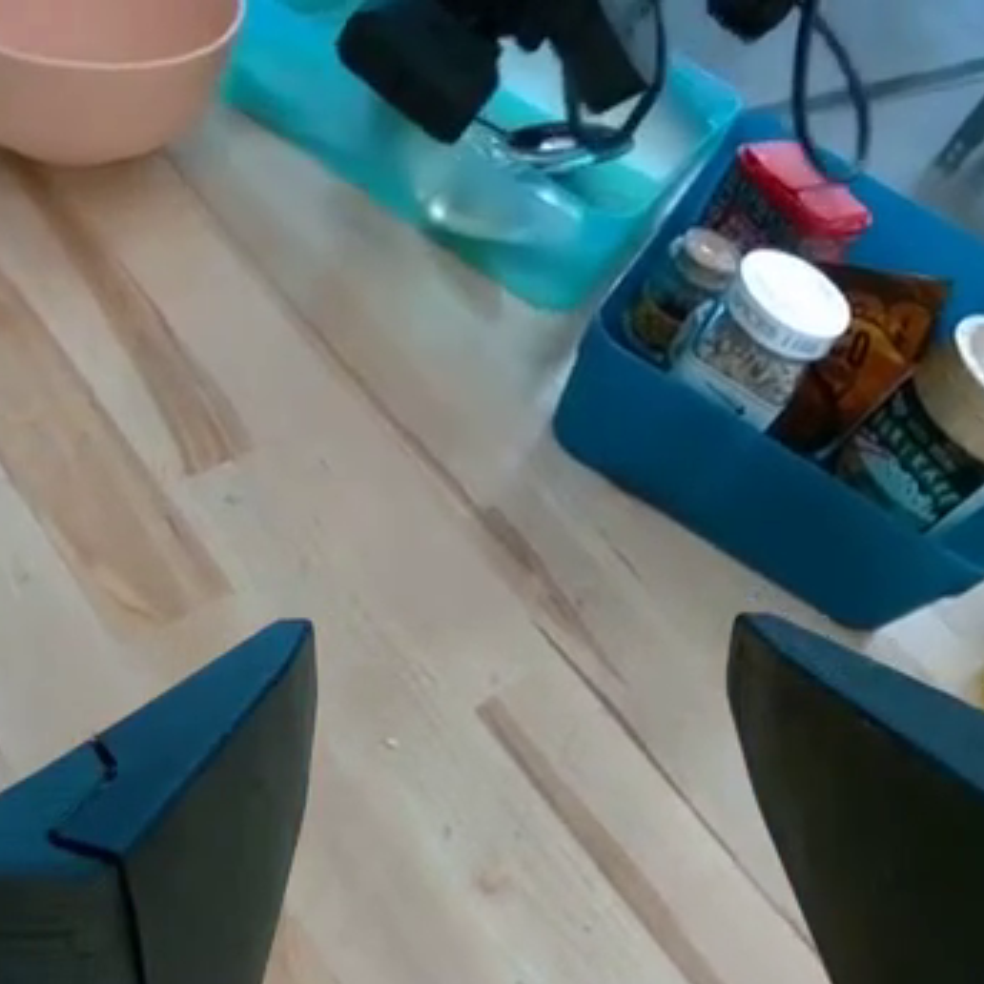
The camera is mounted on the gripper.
Imagine wiping the image blank with a sideways stroke beginning at the right border. Does the blue bin at (x=750, y=496) vanish ahead of the centre point?
Answer:
Yes
Does the white-capped jar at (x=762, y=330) fall inside the right half of the frame?
Answer:
Yes
